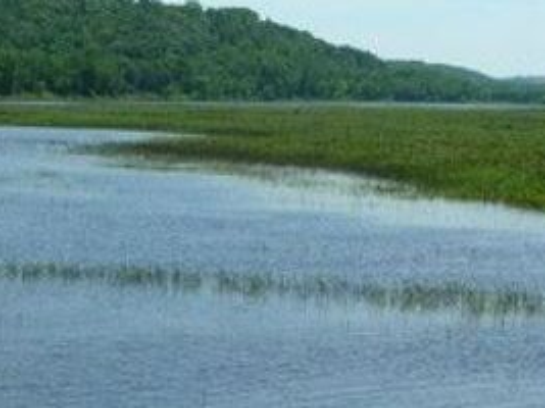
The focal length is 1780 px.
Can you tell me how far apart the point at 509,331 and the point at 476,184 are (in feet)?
132

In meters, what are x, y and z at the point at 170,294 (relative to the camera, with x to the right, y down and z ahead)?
(-2.37, 2.12, 41.40)

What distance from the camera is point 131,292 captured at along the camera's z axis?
136 ft

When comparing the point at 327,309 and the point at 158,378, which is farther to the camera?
the point at 327,309

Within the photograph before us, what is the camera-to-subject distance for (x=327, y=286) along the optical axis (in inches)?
1708

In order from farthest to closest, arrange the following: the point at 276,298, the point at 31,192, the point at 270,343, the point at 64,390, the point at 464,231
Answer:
1. the point at 31,192
2. the point at 464,231
3. the point at 276,298
4. the point at 270,343
5. the point at 64,390

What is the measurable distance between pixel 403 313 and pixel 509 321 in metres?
2.31

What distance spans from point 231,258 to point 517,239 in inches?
473

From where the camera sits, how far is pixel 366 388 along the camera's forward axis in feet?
103

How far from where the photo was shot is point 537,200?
70.7 metres

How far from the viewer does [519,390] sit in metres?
31.9

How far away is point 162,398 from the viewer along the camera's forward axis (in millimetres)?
29522

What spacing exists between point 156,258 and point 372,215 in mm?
16955

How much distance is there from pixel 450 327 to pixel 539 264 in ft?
40.3

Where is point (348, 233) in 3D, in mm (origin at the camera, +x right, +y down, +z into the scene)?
(2355, 930, 56287)

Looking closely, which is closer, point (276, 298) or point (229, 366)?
point (229, 366)

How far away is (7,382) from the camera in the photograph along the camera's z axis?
30.1m

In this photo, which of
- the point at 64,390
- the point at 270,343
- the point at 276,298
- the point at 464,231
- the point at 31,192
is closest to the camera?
the point at 64,390

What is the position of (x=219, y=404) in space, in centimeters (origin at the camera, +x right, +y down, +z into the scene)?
(-87, 331, 2933)

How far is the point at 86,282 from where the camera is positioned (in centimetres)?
4264

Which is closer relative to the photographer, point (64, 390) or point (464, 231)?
point (64, 390)

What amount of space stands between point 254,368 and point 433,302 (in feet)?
32.4

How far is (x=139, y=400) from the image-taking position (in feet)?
96.2
